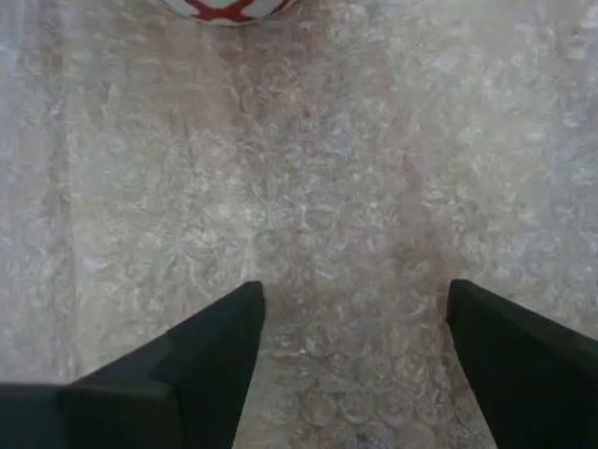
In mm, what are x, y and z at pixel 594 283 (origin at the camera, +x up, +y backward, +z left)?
(-17, -114, -87)

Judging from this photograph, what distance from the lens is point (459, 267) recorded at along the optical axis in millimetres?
115

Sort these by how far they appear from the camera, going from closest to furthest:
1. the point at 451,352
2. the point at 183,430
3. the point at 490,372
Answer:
the point at 183,430 < the point at 490,372 < the point at 451,352

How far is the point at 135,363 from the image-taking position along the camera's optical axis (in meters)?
0.063

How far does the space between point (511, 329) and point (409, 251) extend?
43mm

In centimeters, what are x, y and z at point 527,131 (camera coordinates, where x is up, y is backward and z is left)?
(3.0, -12.7, -7.4)

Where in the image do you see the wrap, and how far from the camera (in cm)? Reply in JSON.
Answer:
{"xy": [327, 187], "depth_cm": 12.0}

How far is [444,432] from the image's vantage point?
10.2 centimetres

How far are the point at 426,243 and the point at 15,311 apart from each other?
0.114 meters

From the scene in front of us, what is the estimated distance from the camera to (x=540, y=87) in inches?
5.18

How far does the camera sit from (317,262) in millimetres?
114

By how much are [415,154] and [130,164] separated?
8.6 centimetres

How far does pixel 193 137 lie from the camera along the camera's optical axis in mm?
124

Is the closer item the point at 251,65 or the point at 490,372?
the point at 490,372

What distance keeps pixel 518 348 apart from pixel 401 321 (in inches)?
1.55

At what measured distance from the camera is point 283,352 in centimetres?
10.7

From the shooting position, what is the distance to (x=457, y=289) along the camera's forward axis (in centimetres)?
9.9

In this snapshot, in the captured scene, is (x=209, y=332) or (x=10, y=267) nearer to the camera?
(x=209, y=332)
